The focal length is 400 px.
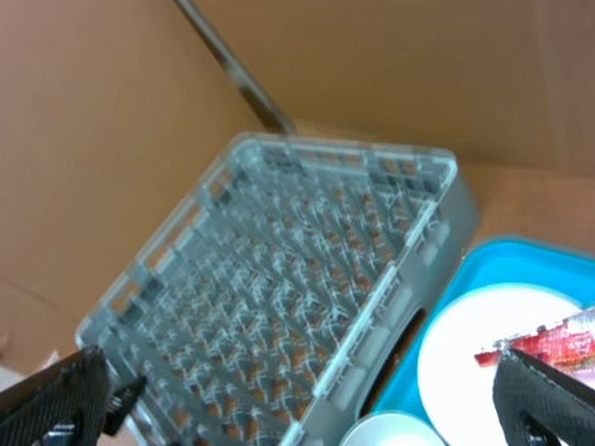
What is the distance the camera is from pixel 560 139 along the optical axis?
0.48m

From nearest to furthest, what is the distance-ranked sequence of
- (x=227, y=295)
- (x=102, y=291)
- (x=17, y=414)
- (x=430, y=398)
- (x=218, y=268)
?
(x=17, y=414) < (x=430, y=398) < (x=227, y=295) < (x=218, y=268) < (x=102, y=291)

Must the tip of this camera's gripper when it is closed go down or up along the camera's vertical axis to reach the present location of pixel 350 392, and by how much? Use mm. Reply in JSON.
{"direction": "down", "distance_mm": 143}

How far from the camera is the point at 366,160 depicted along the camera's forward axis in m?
0.59

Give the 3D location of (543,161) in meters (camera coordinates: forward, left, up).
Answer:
(0.522, -0.323, 0.081)

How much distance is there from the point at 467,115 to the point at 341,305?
0.31 meters

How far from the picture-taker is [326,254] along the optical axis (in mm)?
606

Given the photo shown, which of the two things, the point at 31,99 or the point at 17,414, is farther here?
the point at 31,99

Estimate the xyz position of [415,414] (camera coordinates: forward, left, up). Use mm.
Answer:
(425, -126, -203)

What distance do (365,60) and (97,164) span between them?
23.39 inches

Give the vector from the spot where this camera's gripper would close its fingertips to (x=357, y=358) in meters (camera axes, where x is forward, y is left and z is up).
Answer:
(0.330, -0.063, -0.109)

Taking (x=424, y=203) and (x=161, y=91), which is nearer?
(x=424, y=203)

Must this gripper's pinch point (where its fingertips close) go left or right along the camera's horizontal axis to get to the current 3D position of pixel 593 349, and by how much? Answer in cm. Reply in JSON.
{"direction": "right", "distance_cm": 25.9}

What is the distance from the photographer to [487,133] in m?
0.54

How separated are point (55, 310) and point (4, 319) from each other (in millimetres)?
88

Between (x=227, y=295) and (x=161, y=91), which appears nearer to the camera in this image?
(x=227, y=295)

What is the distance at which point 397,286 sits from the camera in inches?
17.54

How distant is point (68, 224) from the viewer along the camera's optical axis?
0.83 m

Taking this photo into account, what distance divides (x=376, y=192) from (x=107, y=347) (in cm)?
52.9

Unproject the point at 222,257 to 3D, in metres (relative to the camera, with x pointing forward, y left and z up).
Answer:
(0.735, 0.136, -0.062)

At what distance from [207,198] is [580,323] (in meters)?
0.63

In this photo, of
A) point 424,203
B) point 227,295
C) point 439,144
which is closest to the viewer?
point 424,203

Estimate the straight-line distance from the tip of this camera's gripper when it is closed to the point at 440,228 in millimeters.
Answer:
410

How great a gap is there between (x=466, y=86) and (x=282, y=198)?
35.7cm

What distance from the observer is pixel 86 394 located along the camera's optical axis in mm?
86

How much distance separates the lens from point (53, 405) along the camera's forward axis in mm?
75

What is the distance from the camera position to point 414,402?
0.43 meters
